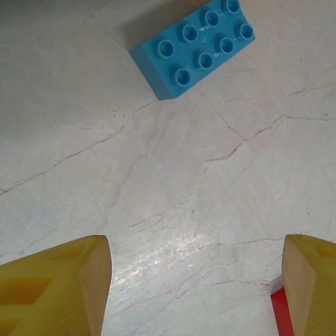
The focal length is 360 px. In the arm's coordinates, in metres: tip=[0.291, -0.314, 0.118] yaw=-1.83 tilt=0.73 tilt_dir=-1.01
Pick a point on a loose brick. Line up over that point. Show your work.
Loose brick: at (197, 47)
Spot straight below the gripper: (92, 201)
Offset right in the image ≈ 0.047 m
Offset up in the image ≈ 0.078 m
Image right, in the arm's axes = (cos(yaw), sin(yaw)) = (cos(-1.83), sin(-1.83)) = (-0.256, -0.967)
Image up, in the arm's axes = (-sin(yaw), cos(yaw)) = (0.967, -0.256)
Move = offset right × image right + offset up × image up = 0.047 × (-0.256, -0.967) + 0.078 × (0.967, -0.256) = (0.063, -0.065) m
Goal = tip + move = (0.291, -0.314) + (0.063, -0.065) = (0.354, -0.379) m
Length of the move = √(0.063² + (-0.065)²) = 0.091 m
Already lined up (within 0.02 m)? 0.091 ≥ 0.02, so no
